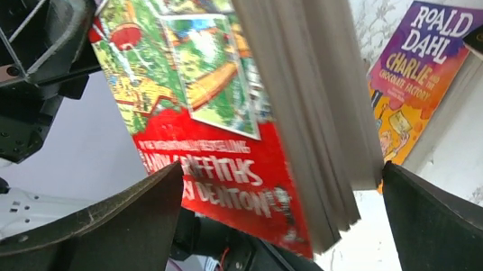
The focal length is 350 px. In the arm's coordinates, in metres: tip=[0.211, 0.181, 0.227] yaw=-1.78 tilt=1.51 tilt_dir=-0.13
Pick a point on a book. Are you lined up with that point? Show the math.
Book: pixel (273, 143)
Going straight down, the gripper lands at: (282, 171)
Gap right in the image ≈ 0.034 m (measured parallel to the ground, though from here the point appears left of the landing spot)
Gap up in the image ≈ -0.013 m (measured parallel to the ground, though from here the point appears above the landing spot)
Image right, in the arm's axes = (cos(yaw), sin(yaw)) = (cos(-1.78), sin(-1.78)) = (-0.208, -0.978)
Image up, in the arm's axes = (-sin(yaw), cos(yaw)) = (0.978, -0.208)
Move = gap right × image right + gap up × image up = 0.034 × (-0.208, -0.978) + (-0.013) × (0.978, -0.208) = (-0.020, -0.031) m
Goal = tip + move = (0.211, 0.181) + (-0.020, -0.031) = (0.191, 0.150) m
Distance to move = √((-0.020)² + (-0.031)²) = 0.037 m
Lined up (within 0.02 m)? 0.037 ≥ 0.02, so no
